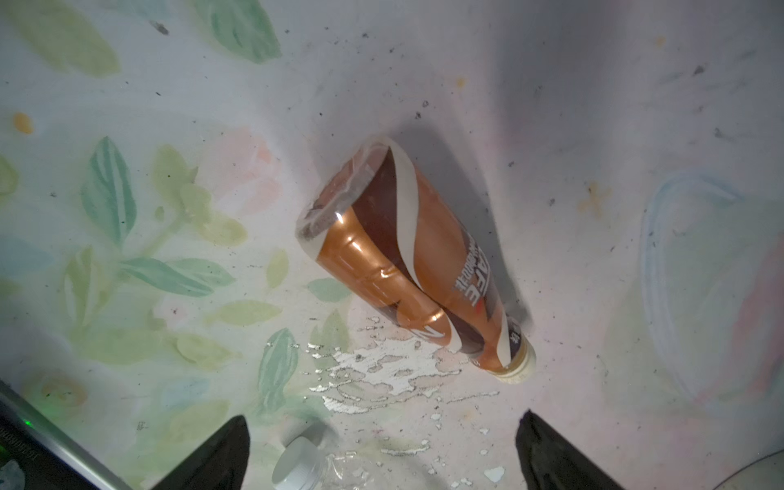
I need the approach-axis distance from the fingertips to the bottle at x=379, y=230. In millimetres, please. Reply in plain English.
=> The bottle at x=379, y=230 is 33 mm ahead.
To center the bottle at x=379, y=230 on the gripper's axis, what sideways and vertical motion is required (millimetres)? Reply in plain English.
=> About 1 mm to the left and 52 mm up.
